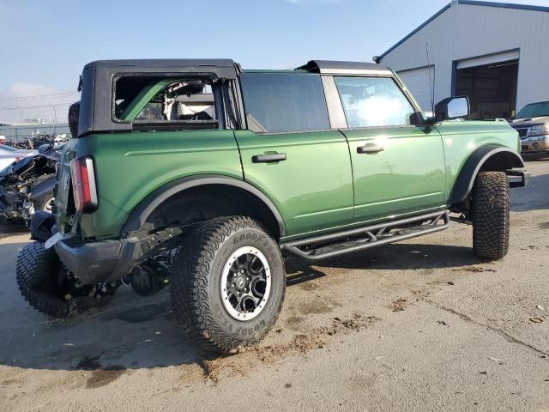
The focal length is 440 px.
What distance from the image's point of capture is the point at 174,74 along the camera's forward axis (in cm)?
308

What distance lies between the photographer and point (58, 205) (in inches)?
136

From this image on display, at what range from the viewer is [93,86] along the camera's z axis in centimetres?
287

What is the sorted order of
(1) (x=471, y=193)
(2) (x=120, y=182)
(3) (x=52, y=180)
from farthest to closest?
(3) (x=52, y=180)
(1) (x=471, y=193)
(2) (x=120, y=182)

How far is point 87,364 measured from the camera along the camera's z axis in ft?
10.00

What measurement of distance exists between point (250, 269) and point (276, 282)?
23cm

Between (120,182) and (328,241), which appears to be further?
(328,241)

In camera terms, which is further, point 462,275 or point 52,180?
point 52,180

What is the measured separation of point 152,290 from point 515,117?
558 inches

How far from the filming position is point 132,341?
11.0 feet

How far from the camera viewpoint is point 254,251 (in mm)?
3076

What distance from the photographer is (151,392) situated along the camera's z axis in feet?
8.68

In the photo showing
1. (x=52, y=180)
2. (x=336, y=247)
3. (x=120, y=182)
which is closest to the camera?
(x=120, y=182)

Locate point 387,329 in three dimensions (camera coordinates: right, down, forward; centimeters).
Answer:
(84, 92, 329)

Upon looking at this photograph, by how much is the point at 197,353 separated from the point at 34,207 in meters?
5.91

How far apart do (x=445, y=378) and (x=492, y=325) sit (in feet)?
2.89

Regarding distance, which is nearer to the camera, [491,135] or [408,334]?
[408,334]

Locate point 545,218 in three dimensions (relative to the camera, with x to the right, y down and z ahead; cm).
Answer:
(392, 18, 639)

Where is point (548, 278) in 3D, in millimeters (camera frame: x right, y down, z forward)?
(2523, 667, 4062)

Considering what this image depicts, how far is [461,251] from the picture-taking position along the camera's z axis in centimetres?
508

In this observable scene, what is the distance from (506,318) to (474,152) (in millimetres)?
1848

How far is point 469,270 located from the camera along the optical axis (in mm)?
4426

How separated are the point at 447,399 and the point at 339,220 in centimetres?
162
